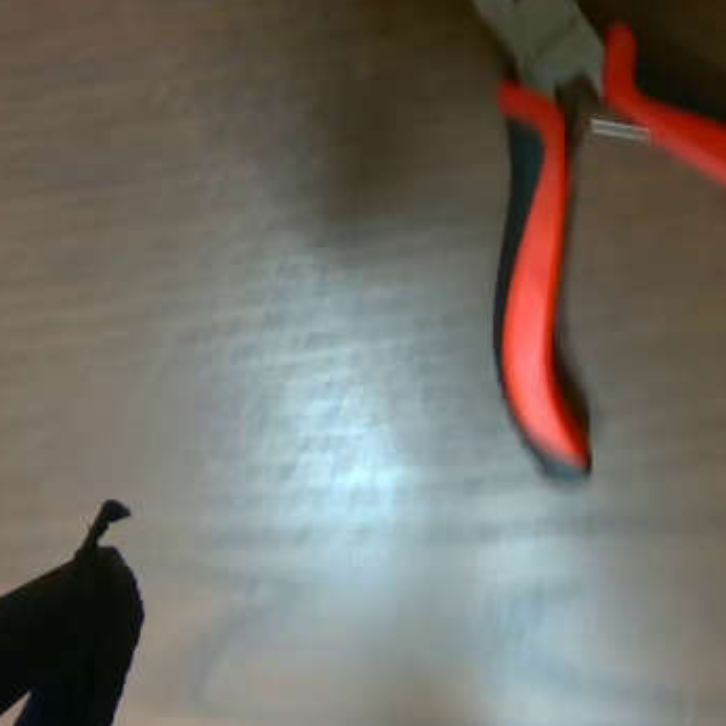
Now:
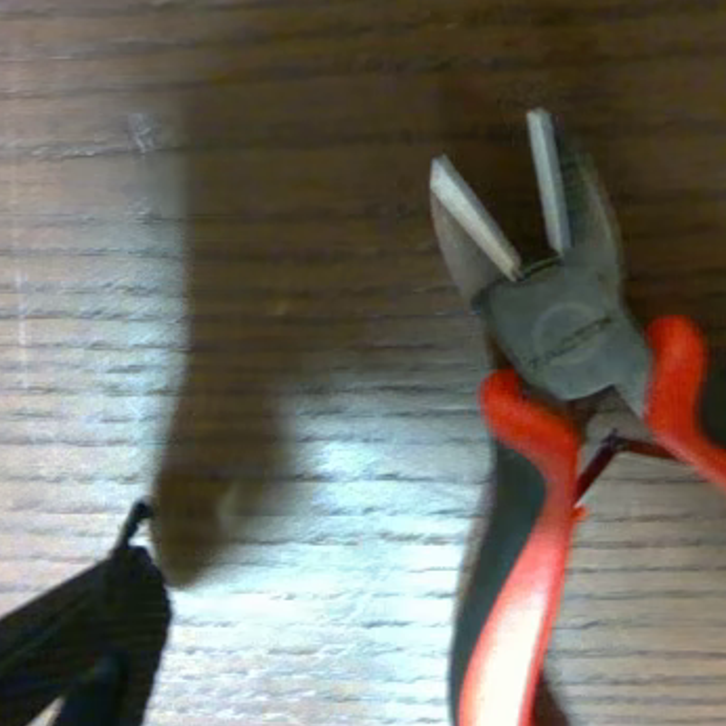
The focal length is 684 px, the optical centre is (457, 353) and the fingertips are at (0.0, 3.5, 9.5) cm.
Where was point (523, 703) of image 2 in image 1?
[544, 340]
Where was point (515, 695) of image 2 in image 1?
[540, 327]
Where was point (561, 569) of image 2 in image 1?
[564, 216]
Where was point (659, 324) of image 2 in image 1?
[606, 30]
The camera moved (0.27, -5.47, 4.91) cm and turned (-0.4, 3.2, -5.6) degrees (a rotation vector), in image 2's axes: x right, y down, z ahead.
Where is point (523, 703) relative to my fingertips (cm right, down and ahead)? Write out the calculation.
Same point in image 1: (544, 340)
Lens distortion: small
With the camera's turn undone = (544, 340) rotated by (0.4, -3.2, 5.6) degrees = (507, 342)
Shift in y = 342 − 703 = -361 px
Pixels from centre = 342 − 353 = -11 px
Depth = (focal length × move down − pixels from centre × move ahead) ÷ shift = (684 × (-5.47) − (-11) × 4.91) ÷ (-361) = (-3741.48 − (-54.01)) ÷ (-361) = -3687.47 ÷ (-361) = 10.2 cm
Right of the camera = (x − centre x) × depth ÷ focal length = (523 − 457) × 10.2 ÷ 684 = 1.0 cm
Down from the camera = (y − centre y) × depth ÷ focal length = (703 − 353) × 10.2 ÷ 684 = 5.2 cm
From the fingertips = (right, down, depth) − fingertips = (1.0, 5.2, 10.2) − (0.0, 3.5, 9.5) = (1.0, 1.7, 0.7) cm
Between the fingers? no
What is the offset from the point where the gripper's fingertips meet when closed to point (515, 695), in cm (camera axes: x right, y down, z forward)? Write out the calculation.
Same point in image 1: (540, 327)
Lens distortion: small
With the camera's turn undone = (540, 327) rotated by (0.4, -3.2, 5.6) degrees = (504, 329)
Shift in y = 329 − 695 = -366 px
Pixels from centre = 329 − 353 = -24 px
Depth = (focal length × move down − pixels from centre × move ahead) ÷ shift = (684 × (-5.47) − (-24) × 4.91) ÷ (-366) = (-3741.48 − (-117.84)) ÷ (-366) = -3623.64 ÷ (-366) = 9.9 cm
Right of the camera = (x − centre x) × depth ÷ focal length = (515 − 457) × 9.9 ÷ 684 = 0.8 cm
Down from the camera = (y − centre y) × depth ÷ focal length = (695 − 353) × 9.9 ÷ 684 = 5.0 cm
From the fingertips = (right, down, depth) − fingertips = (0.8, 5.0, 9.9) − (0.0, 3.5, 9.5) = (0.8, 1.5, 0.4) cm
Between the fingers? maybe
